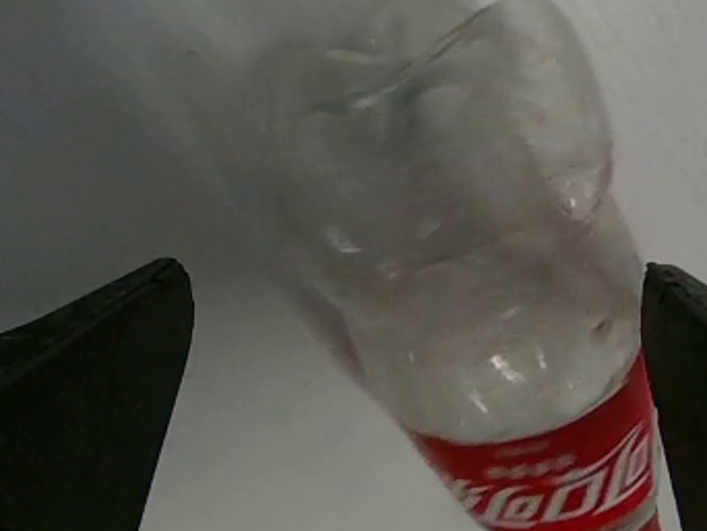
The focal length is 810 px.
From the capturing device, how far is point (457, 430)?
153 millimetres

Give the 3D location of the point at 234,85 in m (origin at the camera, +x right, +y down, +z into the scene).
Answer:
(-0.023, -0.036, 0.162)

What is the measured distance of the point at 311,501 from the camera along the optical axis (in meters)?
0.228

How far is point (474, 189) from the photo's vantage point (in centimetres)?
16.4

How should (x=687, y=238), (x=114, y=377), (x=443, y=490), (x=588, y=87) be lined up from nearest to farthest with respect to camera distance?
(x=114, y=377), (x=588, y=87), (x=687, y=238), (x=443, y=490)

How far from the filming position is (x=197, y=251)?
0.593 ft

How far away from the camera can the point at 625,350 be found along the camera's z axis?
0.493ft

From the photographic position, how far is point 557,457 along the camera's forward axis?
14.7 cm

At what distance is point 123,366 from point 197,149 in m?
0.057

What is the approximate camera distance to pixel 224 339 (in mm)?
194

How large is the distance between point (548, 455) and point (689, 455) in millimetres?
33

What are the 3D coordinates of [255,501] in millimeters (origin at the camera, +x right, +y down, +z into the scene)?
(-25, 62, 224)

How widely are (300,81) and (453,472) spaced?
82mm

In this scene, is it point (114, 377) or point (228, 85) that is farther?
point (228, 85)

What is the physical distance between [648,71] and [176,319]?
0.115 meters

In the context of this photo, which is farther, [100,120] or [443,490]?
[443,490]

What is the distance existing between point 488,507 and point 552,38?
3.81 inches

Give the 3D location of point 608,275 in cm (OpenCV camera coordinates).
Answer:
(6.0, 0.2, 18.7)

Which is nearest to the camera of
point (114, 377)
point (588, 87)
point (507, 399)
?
point (114, 377)

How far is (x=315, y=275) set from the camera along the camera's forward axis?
18.9cm

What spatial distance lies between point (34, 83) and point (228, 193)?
0.043m

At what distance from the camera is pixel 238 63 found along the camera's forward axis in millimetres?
160
